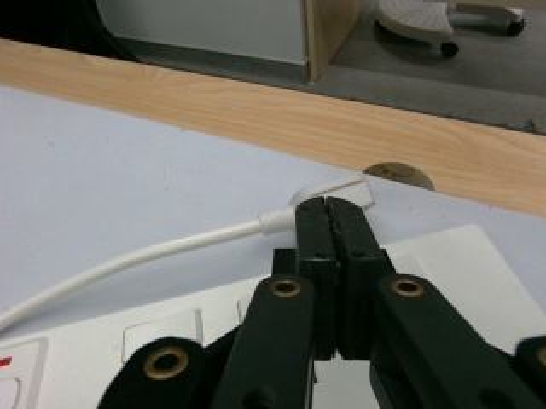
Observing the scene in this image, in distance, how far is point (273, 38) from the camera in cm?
137.0

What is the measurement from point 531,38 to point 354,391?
6.180ft

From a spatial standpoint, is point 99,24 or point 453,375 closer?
point 453,375

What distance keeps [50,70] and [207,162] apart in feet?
0.89

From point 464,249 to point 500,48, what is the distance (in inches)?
66.36

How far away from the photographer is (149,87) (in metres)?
0.35

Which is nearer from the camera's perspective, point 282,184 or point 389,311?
point 389,311

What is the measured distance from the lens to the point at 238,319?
140mm

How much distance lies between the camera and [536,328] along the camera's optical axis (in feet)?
0.41

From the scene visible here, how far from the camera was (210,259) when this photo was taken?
19.2 centimetres

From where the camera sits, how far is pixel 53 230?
217 mm

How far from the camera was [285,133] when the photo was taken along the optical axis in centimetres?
28.6

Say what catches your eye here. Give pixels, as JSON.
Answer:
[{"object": "white plug", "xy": [340, 190]}]

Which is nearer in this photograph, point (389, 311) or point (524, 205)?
point (389, 311)

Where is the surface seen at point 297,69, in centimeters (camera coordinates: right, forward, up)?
(9.7, 142.9, 52.5)

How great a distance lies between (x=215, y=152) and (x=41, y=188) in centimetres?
11.2

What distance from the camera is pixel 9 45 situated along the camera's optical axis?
1.483 feet

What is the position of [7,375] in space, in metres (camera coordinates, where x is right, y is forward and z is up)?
(-0.094, 0.136, -0.061)
